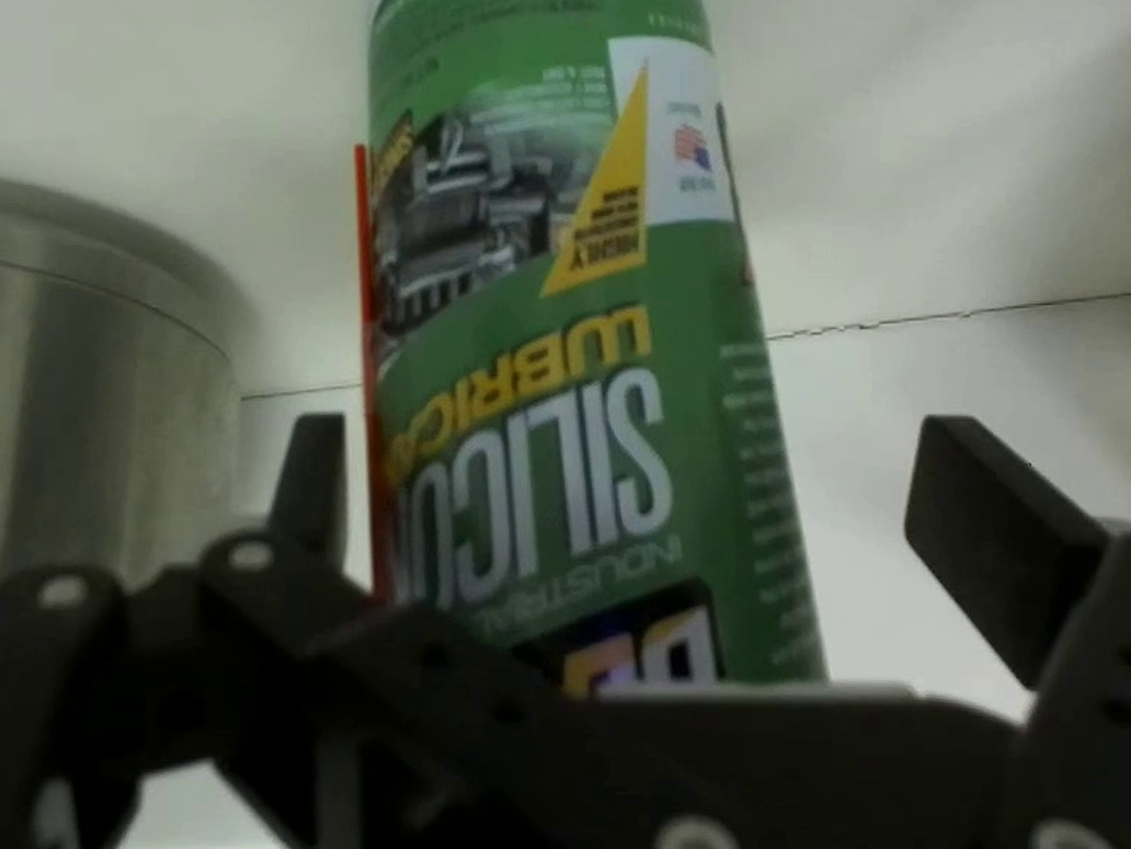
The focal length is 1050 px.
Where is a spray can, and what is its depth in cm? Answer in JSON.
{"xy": [557, 291], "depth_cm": 14.8}
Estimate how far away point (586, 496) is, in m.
0.136
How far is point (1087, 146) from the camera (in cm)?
25.6
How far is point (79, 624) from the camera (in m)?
0.101
